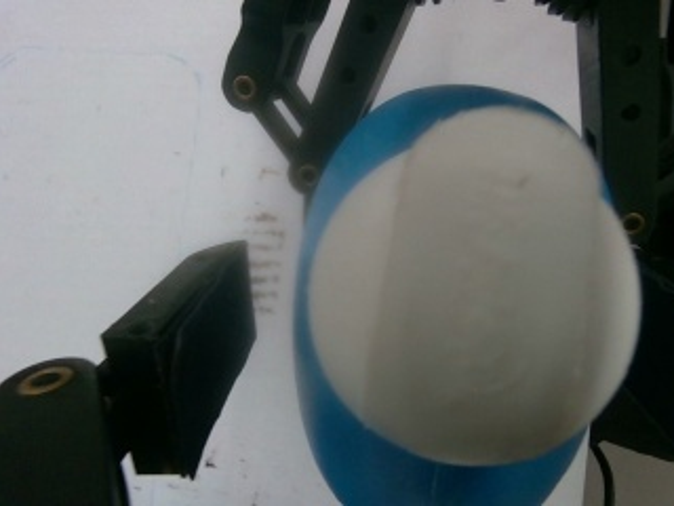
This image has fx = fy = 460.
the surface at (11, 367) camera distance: 37 cm
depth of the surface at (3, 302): 37 cm
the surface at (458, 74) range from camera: 32 cm
